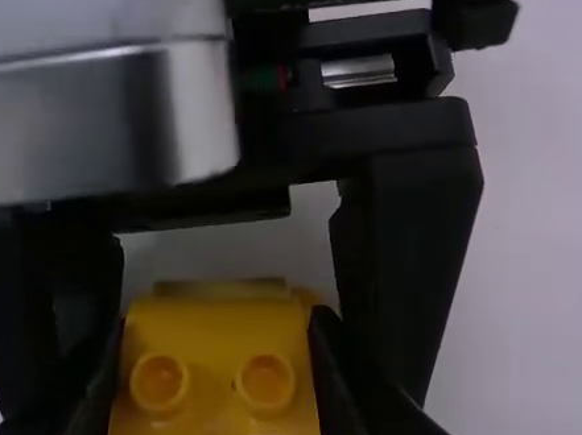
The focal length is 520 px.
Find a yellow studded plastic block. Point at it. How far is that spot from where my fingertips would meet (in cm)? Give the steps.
Where the fingertips would meet: pixel (219, 340), depth ≈ 9.5 cm
Yellow studded plastic block: pixel (244, 361), depth ≈ 7.2 cm
Ahead = object depth - fingertip depth = 7.2 - 9.5 = -2.3 cm
Right of the fingertips ≈ 0.3 cm
Down from the fingertips ≈ -0.6 cm
Distance = sqrt(ahead^2 + right^2 + down^2) = sqrt((-2.3)^2 + 0.3^2 + (-0.6)^2) = 2.4 cm
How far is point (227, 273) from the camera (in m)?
0.16
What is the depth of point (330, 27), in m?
0.10
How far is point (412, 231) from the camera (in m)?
0.09
